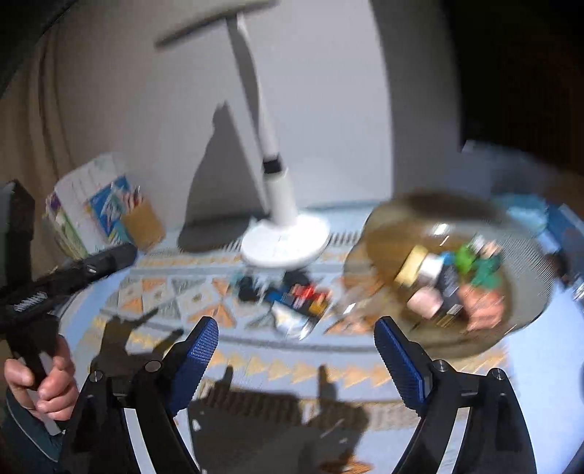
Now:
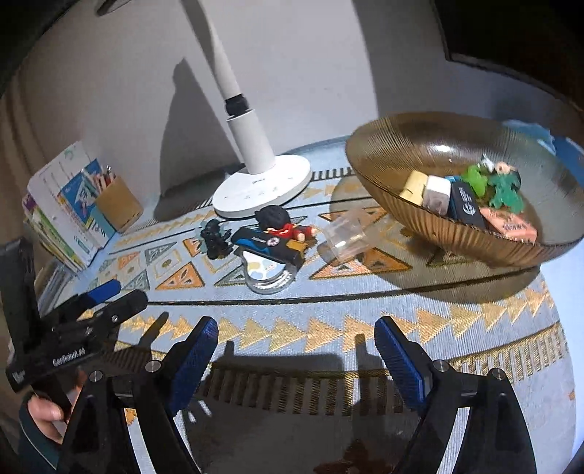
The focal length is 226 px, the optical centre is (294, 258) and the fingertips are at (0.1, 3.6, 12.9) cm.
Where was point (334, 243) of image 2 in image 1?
[345, 305]
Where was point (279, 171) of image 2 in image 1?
[302, 233]
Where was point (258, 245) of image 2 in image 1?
[285, 301]
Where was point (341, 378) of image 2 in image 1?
[345, 405]
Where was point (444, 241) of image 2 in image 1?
[425, 315]
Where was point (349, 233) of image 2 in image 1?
[357, 298]
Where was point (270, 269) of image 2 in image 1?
[294, 323]
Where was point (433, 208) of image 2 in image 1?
[421, 286]
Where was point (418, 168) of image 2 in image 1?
[419, 244]
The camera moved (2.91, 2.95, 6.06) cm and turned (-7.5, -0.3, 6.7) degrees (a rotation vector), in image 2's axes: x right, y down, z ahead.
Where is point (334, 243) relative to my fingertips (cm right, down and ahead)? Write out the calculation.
In image 1: (345, 305)
Lens distortion: too large to triangulate
Depth by eye ≈ 18.8 cm
Right of the camera = (x - centre x) · depth / focal length = (334 - 294) · 18.8 / 226 = 3.3 cm
Down from the camera = (y - centre y) · depth / focal length = (243 - 258) · 18.8 / 226 = -1.2 cm
Offset = (right, down, depth) - fingertips = (3.3, -1.2, 18.8) - (0.1, 3.6, 12.9) = (3.2, -4.8, 5.9) cm
Between the fingers? no
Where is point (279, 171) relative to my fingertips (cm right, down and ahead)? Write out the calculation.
In image 1: (302, 233)
Lens distortion: too large to triangulate
Depth by eye ≈ 31.5 cm
Right of the camera ≈ -2.2 cm
Down from the camera ≈ -12.8 cm
Offset = (right, down, depth) - fingertips = (-2.2, -12.8, 31.5) - (0.1, 3.6, 12.9) = (-2.3, -16.4, 18.6) cm
Between the fingers? no
